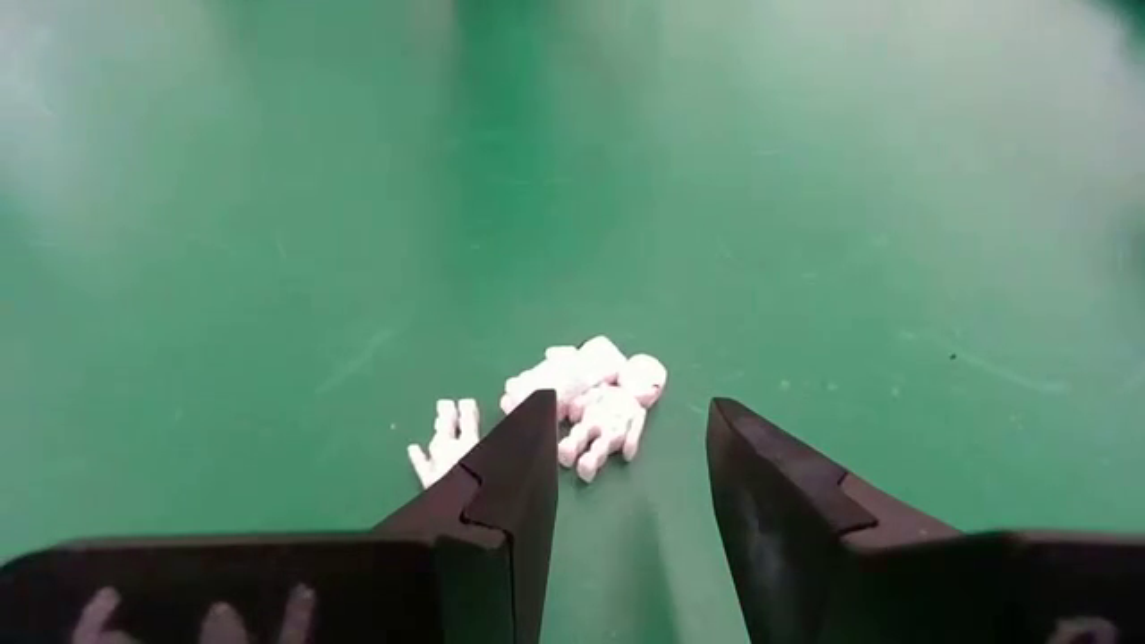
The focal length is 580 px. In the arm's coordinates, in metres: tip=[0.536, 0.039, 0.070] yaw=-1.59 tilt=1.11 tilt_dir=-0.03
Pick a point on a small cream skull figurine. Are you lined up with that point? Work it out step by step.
Small cream skull figurine: at (610, 408)
Going straight down, the gripper lands at: (617, 508)
Error right in the picture ≈ 0.000 m
Error up in the picture ≈ 0.023 m
Picture right, in the arm's axes = (cos(yaw), sin(yaw)) = (cos(-1.59), sin(-1.59)) = (-0.019, -1.000)
Picture up, in the arm's axes = (-sin(yaw), cos(yaw)) = (1.000, -0.019)
Move = error right × picture right + error up × picture up = 0.000 × (-0.019, -1.000) + 0.023 × (1.000, -0.019) = (0.023, 0.000) m
New position = tip + move = (0.536, 0.039) + (0.023, 0.000) = (0.559, 0.039) m
Distance to move = √(0.023² + 0.000²) = 0.023 m
Lined up (within 0.02 m)? 0.023 ≥ 0.02, so no
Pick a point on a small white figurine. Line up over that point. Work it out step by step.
Small white figurine: at (455, 439)
Going straight down, the gripper lands at: (617, 508)
Error right in the picture ≈ -0.038 m
Error up in the picture ≈ 0.014 m
Picture right, in the arm's axes = (cos(yaw), sin(yaw)) = (cos(-1.59), sin(-1.59)) = (-0.019, -1.000)
Picture up, in the arm's axes = (-sin(yaw), cos(yaw)) = (1.000, -0.019)
Move = error right × picture right + error up × picture up = -0.038 × (-0.019, -1.000) + 0.014 × (1.000, -0.019) = (0.015, 0.038) m
New position = tip + move = (0.536, 0.039) + (0.015, 0.038) = (0.551, 0.077) m
Distance to move = √(0.015² + 0.038²) = 0.041 m
Lined up already (within 0.02 m)? 0.041 ≥ 0.02, so no
